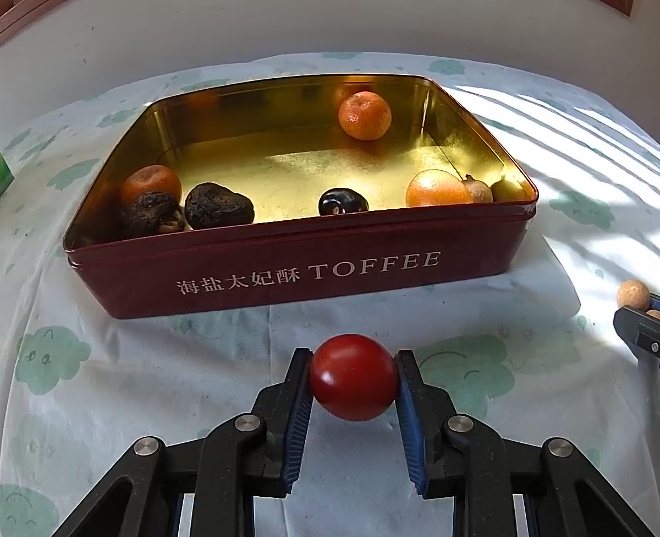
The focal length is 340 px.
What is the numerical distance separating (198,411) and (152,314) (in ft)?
0.191

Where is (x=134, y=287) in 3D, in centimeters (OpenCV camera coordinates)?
(-9.2, 0.9, 14.0)

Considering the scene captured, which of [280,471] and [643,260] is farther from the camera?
[643,260]

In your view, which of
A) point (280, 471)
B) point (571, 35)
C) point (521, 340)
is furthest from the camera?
point (571, 35)

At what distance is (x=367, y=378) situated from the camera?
99 mm

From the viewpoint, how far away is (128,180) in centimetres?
18.2

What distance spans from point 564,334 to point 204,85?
1.533ft

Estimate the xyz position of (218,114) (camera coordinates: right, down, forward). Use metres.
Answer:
(-0.095, -0.128, 0.252)

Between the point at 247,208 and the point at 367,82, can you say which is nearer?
the point at 247,208

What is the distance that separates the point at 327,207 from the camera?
18.1 centimetres

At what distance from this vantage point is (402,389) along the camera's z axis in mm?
96

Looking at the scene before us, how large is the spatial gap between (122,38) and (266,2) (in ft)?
0.964

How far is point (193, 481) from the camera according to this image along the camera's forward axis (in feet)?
0.215

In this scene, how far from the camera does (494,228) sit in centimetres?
14.2

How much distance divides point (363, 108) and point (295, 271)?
0.518 ft

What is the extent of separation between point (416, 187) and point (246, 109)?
0.542 feet

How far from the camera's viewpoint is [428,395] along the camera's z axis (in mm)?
89

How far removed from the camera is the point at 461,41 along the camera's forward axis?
0.520m

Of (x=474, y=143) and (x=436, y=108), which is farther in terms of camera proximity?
(x=436, y=108)

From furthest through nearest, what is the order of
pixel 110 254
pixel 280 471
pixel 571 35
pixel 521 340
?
pixel 571 35
pixel 521 340
pixel 110 254
pixel 280 471

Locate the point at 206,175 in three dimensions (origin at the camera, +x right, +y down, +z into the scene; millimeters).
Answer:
(-92, -68, 234)

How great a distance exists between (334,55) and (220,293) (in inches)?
16.85

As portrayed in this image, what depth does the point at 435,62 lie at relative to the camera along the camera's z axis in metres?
0.423
